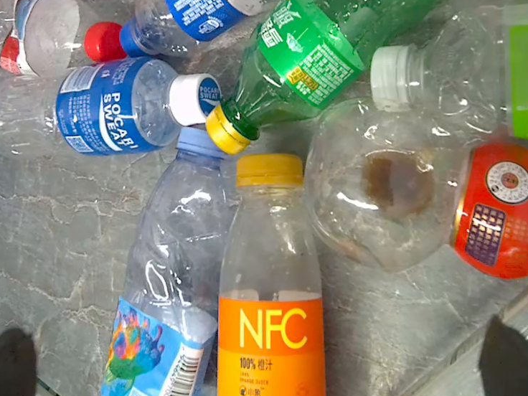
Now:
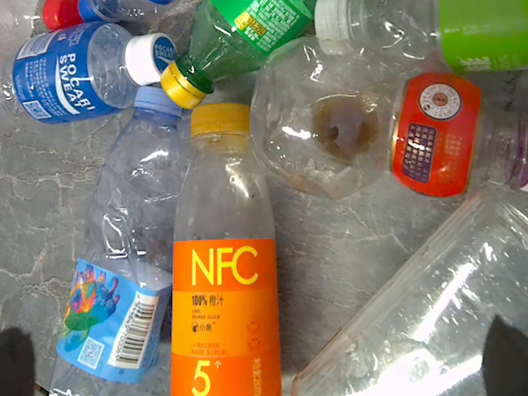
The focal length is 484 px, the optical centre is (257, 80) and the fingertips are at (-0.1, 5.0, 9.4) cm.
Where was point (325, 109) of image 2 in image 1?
[377, 167]
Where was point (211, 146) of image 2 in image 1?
[258, 197]
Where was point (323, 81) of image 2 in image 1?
[376, 138]
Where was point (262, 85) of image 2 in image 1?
[316, 144]
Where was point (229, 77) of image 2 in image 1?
[275, 125]
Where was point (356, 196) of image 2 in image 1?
[413, 267]
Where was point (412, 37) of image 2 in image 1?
[479, 110]
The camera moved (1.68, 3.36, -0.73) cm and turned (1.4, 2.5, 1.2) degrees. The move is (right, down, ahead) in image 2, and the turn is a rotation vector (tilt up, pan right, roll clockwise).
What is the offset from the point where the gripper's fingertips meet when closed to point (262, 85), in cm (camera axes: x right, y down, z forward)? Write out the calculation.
Match in image 1: (316, 144)
Lens distortion: small
Without the rotation = (316, 144) rotated by (-1.4, -2.5, -1.2) degrees = (296, 155)
Parallax in y = 155 − 85 = 70 px
Pixels from centre = 155 − 80 = 75 px
Depth = (focal length × move down − pixels from centre × move ahead) ÷ parallax = (484 × 3.36 − 75 × (-0.73)) ÷ 70 = (1626.24 − (-54.75)) ÷ 70 = 1680.99 ÷ 70 = 24.0 cm
Right of the camera = (x − centre x) × depth ÷ focal length = (262 − 257) × 24.0 ÷ 484 = 0.2 cm
Down from the camera = (y − centre y) × depth ÷ focal length = (85 − 80) × 24.0 ÷ 484 = 0.2 cm
From the fingertips = (right, down, depth) − fingertips = (0.2, 0.2, 24.0) − (-0.1, 5.0, 9.4) = (0.3, -4.8, 14.6) cm
Between the fingers? no
